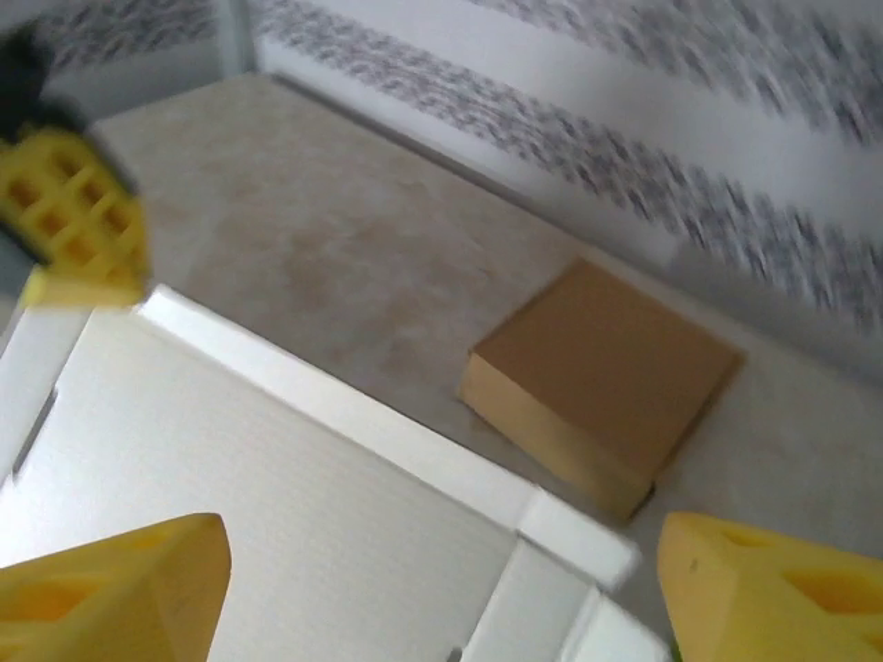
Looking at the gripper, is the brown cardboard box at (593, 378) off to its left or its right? Right!
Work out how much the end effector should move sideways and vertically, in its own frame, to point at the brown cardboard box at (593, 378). In gripper coordinates, pointing the fingers straight at the brown cardboard box at (593, 378) calls for a shift of 106 mm to the right and 117 mm down.
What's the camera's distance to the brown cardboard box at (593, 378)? The brown cardboard box at (593, 378) sits about 377 mm away.
